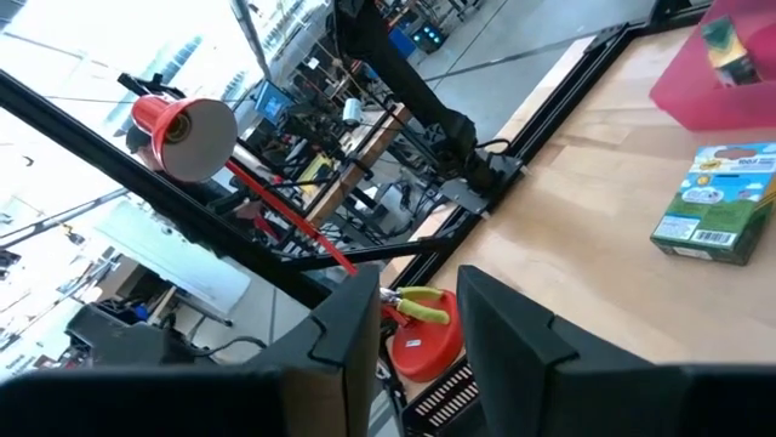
Q1. Measured only along the gripper's pointing direction, how far away from the fingertips is the box @ (712, 223)?
A. 24 cm B. 33 cm
A1. A

Q2. Measured only along the gripper's pointing direction, how far away from the fingertips is the black basket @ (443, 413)?
A. 53 cm B. 27 cm
A2. B

Q3. In image terms, is the black basket left of the end effector?
A. No B. Yes
A3. A

Q4. need to line the fingers up with the box @ (712, 223), which way, left or right?
A. right B. left
A4. A

Q5. In the eye-in-hand camera, how far vertically is the black basket from the gripper's approach line?
A. 33 cm up B. 33 cm down
A5. B

